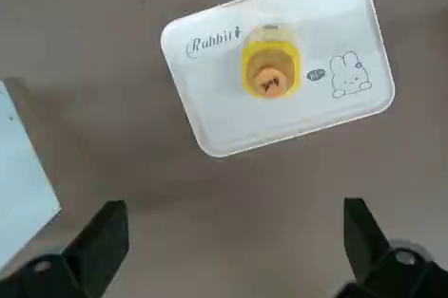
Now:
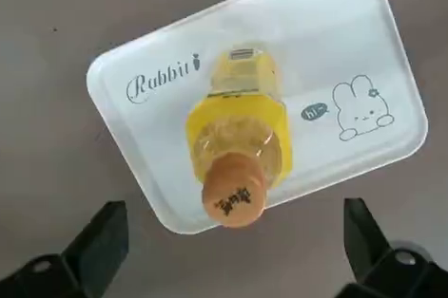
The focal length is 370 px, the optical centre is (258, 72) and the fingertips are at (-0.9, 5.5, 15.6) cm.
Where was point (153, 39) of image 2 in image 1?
[209, 13]
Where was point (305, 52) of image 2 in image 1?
[313, 32]
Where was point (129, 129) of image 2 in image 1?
[184, 75]
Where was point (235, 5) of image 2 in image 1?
out of view
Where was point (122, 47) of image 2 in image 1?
[186, 17]
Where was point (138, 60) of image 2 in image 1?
[196, 27]
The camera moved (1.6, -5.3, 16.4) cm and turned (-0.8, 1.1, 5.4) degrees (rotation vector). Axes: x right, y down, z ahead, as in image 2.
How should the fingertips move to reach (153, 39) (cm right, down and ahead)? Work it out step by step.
Same point in image 1: (209, 13)
Lens distortion: small
Without the rotation = (209, 13) rotated by (0.8, -1.1, -5.4) degrees = (196, 13)
Shift in x = 196 - 153 = 43 px
Pixels from centre = 196 - 258 = -62 px
Depth = (focal length * move right - pixels from centre * move ahead) / shift = (370 * 1.6 - (-62) * 16.4) / 43 = (592 - (-1016.8)) / 43 = 1608.8 / 43 = 37.4 cm
Right of the camera = (x - centre x) * depth / focal length = (153 - 258) * 37.4 / 370 = -10.6 cm
Down from the camera = (y - centre y) * depth / focal length = (39 - 72) * 37.4 / 370 = -3.3 cm
Offset = (right, down, depth) - fingertips = (-10.6, -3.3, 37.4) - (-0.9, 5.5, 15.6) = (-9.7, -8.8, 21.8) cm
Between the fingers? no
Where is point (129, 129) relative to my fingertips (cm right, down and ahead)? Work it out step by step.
Same point in image 1: (184, 75)
Lens distortion: small
Without the rotation = (184, 75) rotated by (0.8, -1.1, -5.4) degrees = (177, 77)
Shift in y = 77 - 129 = -52 px
Pixels from centre = 77 - 72 = 5 px
Depth = (focal length * move down - pixels from centre * move ahead) / shift = (370 * (-5.3) - 5 * 16.4) / (-52) = (-1961 - 82) / (-52) = -2043 / (-52) = 39.3 cm
Right of the camera = (x - centre x) * depth / focal length = (129 - 258) * 39.3 / 370 = -13.7 cm
Down from the camera = (y - centre y) * depth / focal length = (129 - 72) * 39.3 / 370 = 6.1 cm
Offset = (right, down, depth) - fingertips = (-13.7, 6.1, 39.3) - (-0.9, 5.5, 15.6) = (-12.8, 0.6, 23.7) cm
Between the fingers? no
